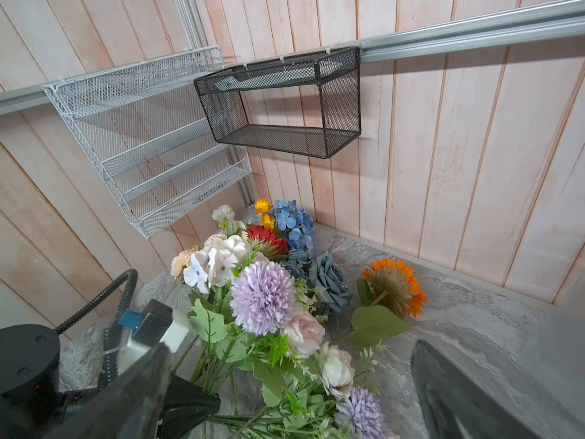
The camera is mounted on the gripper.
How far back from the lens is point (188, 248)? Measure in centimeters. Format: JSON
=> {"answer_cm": 77.4}
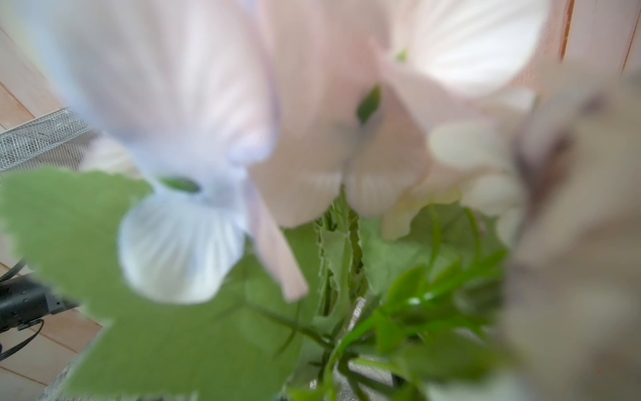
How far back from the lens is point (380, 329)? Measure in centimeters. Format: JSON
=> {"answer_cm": 8.3}
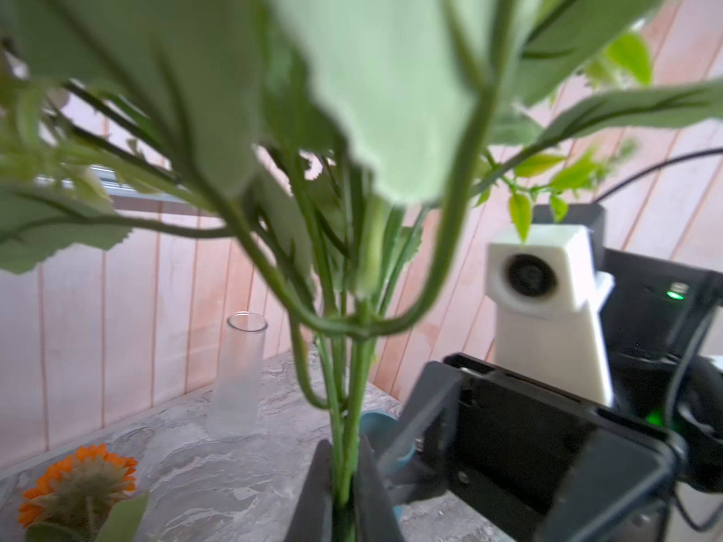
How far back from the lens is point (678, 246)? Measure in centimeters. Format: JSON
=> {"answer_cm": 57.6}
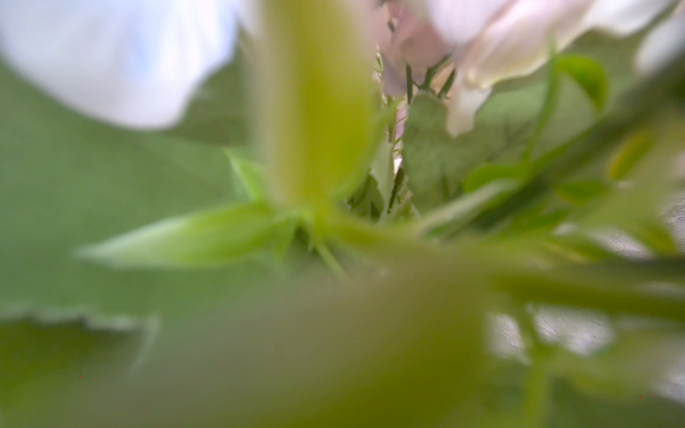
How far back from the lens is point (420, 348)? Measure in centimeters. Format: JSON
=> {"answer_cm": 7.9}
